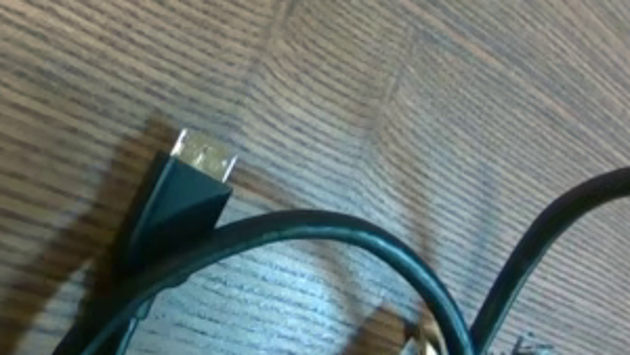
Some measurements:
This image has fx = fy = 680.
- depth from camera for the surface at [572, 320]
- about 9.2 in
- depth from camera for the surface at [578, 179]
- about 8.8 in
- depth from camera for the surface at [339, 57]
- about 6.0 in
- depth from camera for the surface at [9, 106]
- about 4.1 in
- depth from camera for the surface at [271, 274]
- about 5.8 in
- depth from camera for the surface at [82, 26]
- about 4.4 in
